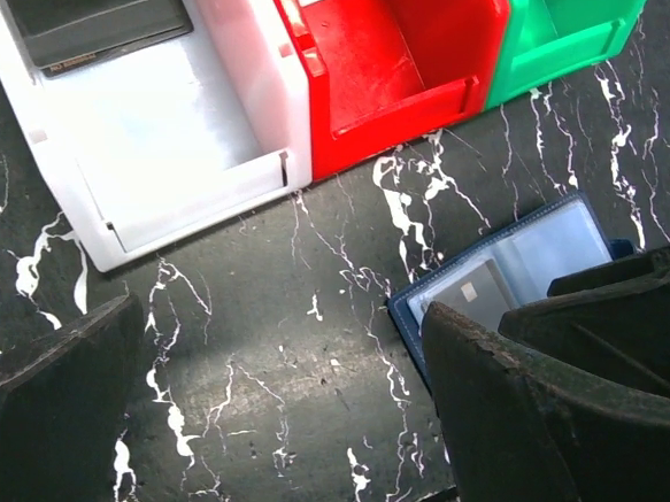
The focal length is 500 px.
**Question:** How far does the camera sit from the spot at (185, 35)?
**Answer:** 28.2 centimeters

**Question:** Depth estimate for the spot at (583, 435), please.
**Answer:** 7.3 centimeters

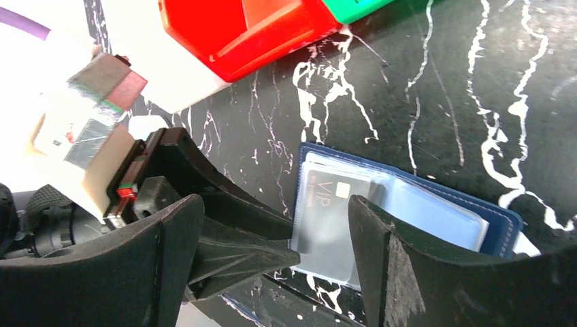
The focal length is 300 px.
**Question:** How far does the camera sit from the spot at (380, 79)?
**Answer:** 19.5 centimeters

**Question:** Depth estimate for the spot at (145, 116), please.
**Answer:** 46.8 centimeters

